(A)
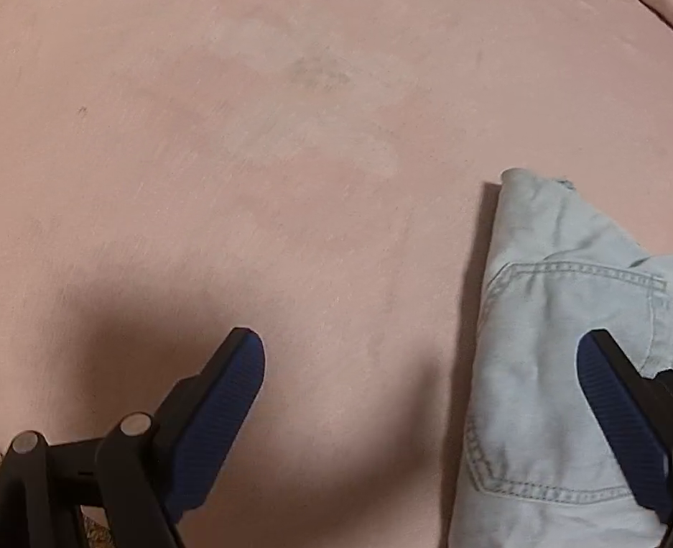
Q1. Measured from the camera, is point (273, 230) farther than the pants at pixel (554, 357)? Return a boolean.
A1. true

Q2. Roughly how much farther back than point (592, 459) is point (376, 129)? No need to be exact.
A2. 8 cm

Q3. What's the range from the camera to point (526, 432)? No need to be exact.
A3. 15 cm

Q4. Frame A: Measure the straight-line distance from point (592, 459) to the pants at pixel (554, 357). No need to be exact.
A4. 5 cm

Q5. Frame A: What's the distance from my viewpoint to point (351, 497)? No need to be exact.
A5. 16 cm

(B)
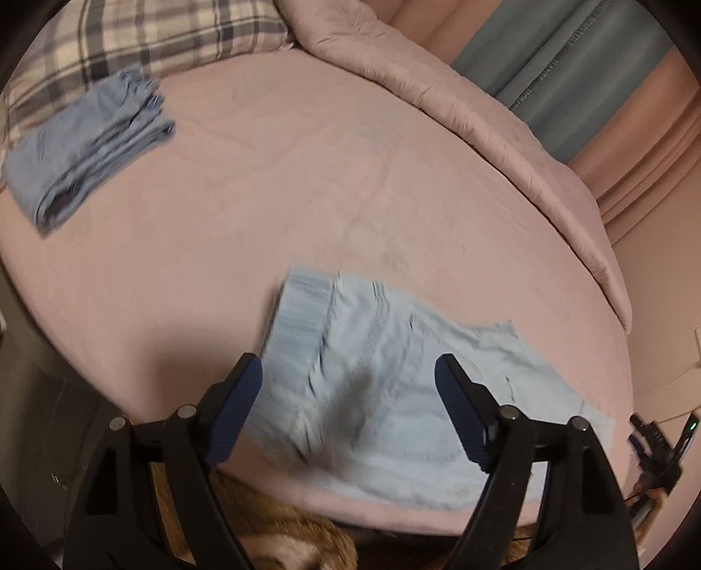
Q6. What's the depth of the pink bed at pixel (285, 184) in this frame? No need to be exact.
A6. 27 cm

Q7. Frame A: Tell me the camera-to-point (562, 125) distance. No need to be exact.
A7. 27 cm

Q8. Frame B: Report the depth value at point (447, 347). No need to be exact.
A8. 22 cm

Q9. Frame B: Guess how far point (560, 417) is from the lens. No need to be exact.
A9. 26 cm

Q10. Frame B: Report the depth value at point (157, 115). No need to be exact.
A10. 21 cm

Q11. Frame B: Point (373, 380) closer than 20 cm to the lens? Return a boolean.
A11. true

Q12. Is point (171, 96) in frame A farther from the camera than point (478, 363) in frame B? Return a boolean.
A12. false

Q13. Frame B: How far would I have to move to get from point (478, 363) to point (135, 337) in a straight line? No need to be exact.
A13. 30 cm

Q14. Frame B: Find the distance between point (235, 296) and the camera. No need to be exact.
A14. 19 cm

